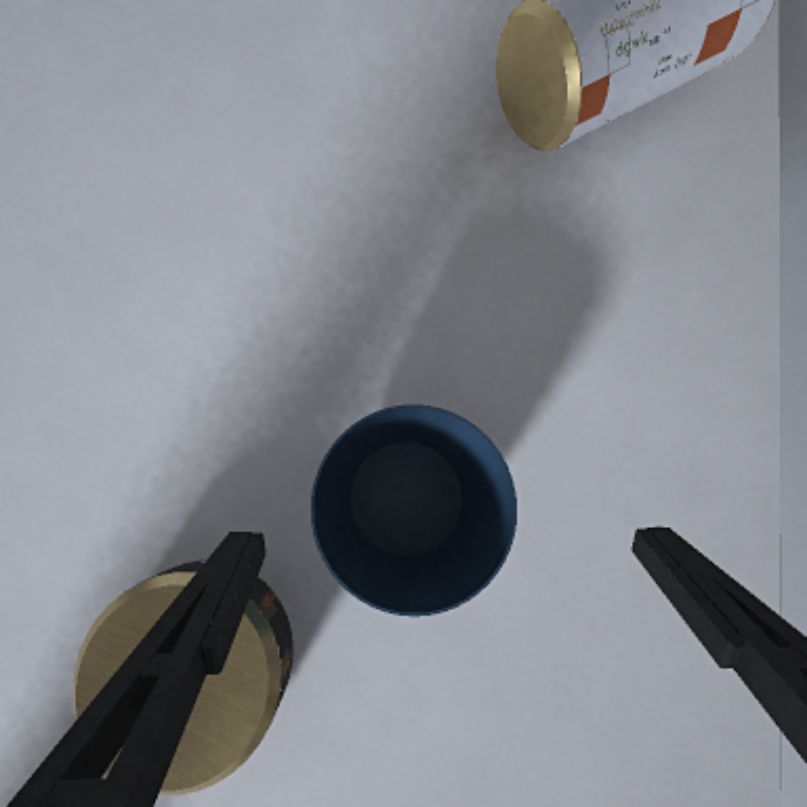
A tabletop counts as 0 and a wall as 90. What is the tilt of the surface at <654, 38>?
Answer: 44°
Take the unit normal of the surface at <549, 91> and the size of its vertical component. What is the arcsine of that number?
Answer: 0°
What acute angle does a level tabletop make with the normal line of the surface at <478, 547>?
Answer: 9°
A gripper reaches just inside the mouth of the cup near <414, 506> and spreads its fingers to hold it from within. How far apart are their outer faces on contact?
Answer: 7 cm
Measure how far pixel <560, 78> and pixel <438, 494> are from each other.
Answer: 20 cm
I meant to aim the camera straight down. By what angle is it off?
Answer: 9°
